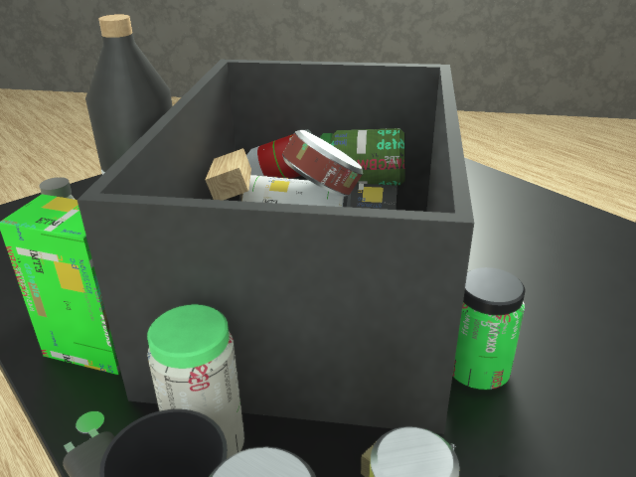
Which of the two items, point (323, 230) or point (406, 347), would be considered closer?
point (323, 230)

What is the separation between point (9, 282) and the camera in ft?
2.450

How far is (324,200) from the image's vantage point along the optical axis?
66.3 centimetres

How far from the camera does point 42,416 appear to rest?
56.2 centimetres

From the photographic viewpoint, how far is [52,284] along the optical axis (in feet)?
1.858

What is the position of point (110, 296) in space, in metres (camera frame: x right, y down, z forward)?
(-0.177, 0.050, 0.510)

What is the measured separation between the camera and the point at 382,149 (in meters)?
0.737

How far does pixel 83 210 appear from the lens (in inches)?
18.34

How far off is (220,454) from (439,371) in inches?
7.49

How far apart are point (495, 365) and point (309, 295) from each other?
0.204m

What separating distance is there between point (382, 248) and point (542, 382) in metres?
0.263

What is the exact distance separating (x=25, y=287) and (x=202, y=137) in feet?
0.839

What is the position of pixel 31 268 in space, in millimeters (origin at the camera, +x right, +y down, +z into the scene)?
(-271, 29, 564)

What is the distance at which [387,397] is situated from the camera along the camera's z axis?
526mm

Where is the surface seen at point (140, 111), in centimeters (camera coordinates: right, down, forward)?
(-18.1, -13.0, 61.0)

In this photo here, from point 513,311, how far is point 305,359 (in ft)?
0.622

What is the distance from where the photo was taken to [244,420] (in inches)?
21.85

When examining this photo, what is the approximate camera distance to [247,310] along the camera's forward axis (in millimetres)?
496

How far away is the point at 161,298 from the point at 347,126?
0.405m
